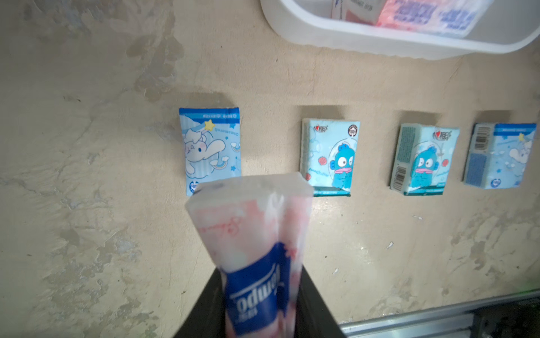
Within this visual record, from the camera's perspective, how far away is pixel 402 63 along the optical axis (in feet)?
0.673

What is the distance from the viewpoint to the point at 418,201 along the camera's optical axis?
0.798 feet

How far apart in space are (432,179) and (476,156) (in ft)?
0.280

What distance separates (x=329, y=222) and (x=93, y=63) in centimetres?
27.8

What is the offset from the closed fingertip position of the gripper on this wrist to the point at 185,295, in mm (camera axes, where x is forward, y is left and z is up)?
(123, 87, -92)

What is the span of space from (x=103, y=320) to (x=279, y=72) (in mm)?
313

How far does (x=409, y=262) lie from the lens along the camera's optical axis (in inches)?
10.23

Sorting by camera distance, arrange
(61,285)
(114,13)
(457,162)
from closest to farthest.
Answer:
(114,13) → (61,285) → (457,162)

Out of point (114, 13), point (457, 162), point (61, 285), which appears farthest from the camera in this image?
point (457, 162)

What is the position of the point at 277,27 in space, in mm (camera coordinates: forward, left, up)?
(164, -14, 110)

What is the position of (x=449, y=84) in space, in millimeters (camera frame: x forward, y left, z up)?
(218, -218, 86)

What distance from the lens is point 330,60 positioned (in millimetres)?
193

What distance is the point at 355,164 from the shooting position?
219 millimetres

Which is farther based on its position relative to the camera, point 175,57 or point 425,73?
point 425,73

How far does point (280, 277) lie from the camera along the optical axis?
8.0 centimetres

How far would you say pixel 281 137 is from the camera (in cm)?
20.0

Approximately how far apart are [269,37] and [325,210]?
0.184 meters

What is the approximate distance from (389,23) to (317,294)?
0.509 ft

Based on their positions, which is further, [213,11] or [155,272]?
[155,272]

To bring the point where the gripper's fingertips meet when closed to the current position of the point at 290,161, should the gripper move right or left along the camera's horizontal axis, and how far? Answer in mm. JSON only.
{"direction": "right", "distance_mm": 31}

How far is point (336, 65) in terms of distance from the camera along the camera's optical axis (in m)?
0.195

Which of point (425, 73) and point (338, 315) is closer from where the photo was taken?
point (425, 73)

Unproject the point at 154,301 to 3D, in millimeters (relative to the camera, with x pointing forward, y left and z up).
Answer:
(214, 120, -146)

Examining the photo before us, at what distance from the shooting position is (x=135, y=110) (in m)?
0.175

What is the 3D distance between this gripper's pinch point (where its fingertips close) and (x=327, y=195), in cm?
11.7

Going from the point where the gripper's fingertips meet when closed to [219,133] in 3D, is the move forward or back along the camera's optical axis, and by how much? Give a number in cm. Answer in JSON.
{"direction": "forward", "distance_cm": 6.7}

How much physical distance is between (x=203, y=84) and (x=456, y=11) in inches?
7.52
